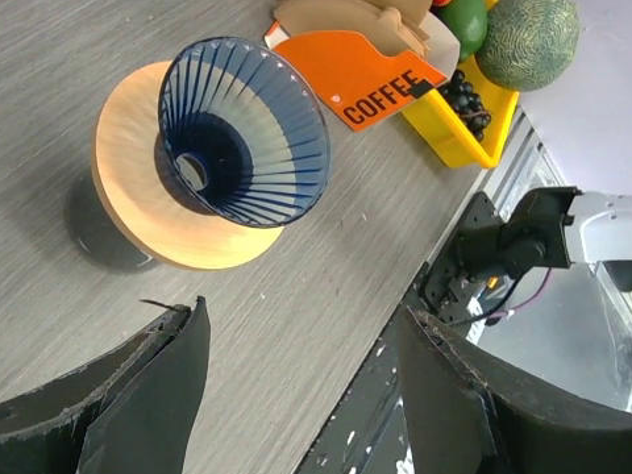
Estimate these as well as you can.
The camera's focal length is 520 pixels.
A string stretched from the point at (21, 389) to the point at (248, 328) would measure 0.178 m.
The camera sees the point at (149, 274) at a depth of 0.401 m.
The point at (248, 328) has a depth from the camera of 0.447 m.
In camera coordinates, the point at (21, 389) has a depth of 0.333 m.
